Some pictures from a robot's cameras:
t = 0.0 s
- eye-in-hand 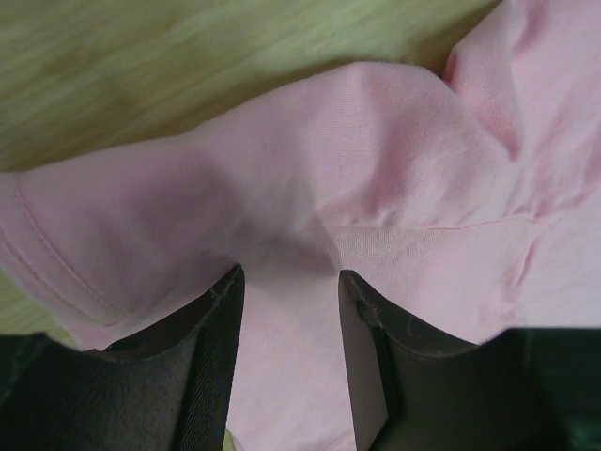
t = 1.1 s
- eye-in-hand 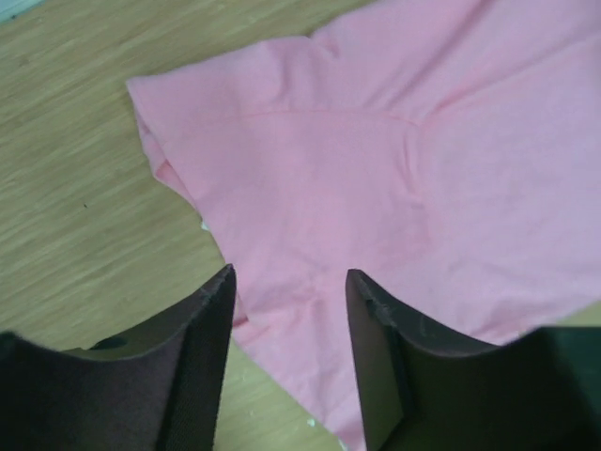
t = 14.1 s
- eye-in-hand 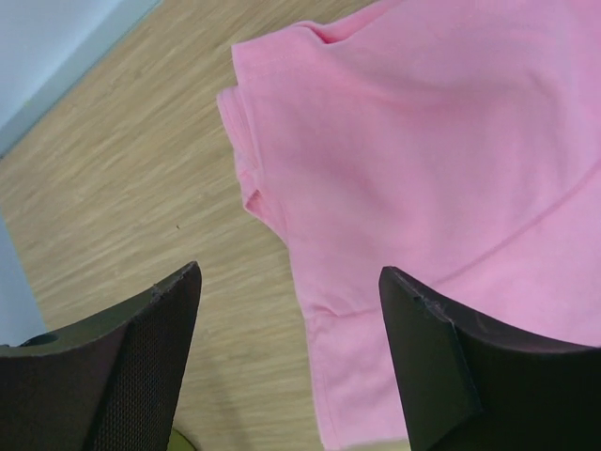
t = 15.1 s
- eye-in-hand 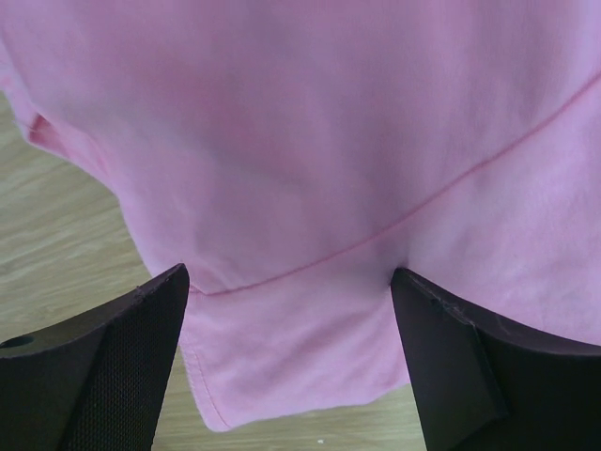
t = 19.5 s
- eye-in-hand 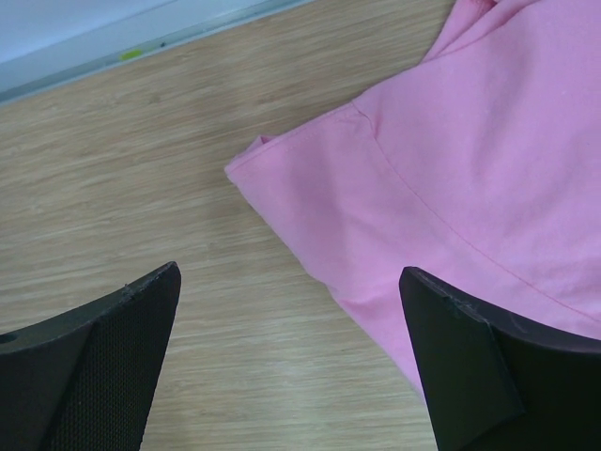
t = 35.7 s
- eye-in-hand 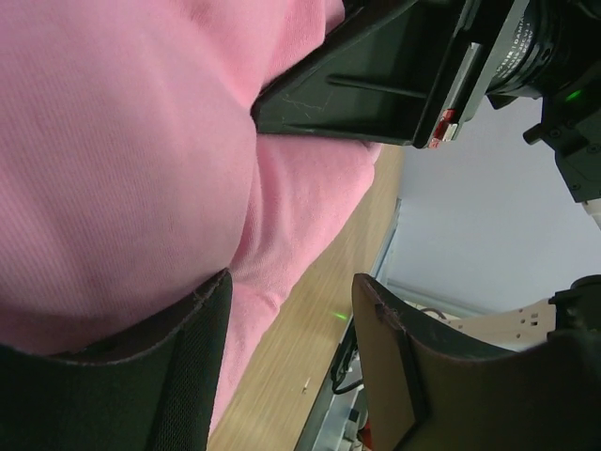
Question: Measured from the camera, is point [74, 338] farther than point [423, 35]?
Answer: no

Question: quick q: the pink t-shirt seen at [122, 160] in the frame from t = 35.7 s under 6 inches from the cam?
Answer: yes

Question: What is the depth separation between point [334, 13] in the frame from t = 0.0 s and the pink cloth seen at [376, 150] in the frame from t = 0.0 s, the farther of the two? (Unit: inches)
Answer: 1.0 inches

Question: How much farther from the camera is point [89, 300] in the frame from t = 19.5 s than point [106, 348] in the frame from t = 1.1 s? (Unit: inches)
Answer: 8.9 inches

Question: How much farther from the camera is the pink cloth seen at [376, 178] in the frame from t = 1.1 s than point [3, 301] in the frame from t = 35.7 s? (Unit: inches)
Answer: 9.7 inches

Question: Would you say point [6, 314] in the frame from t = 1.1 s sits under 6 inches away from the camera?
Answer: no

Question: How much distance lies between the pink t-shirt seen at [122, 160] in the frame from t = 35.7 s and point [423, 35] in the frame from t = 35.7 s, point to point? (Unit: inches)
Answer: 5.3 inches

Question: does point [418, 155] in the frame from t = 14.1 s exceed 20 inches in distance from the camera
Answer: no

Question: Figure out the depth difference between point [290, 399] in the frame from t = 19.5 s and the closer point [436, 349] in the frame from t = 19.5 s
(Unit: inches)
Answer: 6.0 inches

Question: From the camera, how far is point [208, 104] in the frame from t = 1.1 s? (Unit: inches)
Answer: 12.2 inches

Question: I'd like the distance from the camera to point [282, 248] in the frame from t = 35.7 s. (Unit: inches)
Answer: 6.3 inches

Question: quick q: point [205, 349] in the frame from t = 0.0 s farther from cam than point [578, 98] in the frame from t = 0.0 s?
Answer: no

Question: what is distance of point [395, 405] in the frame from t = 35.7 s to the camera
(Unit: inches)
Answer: 3.3 inches

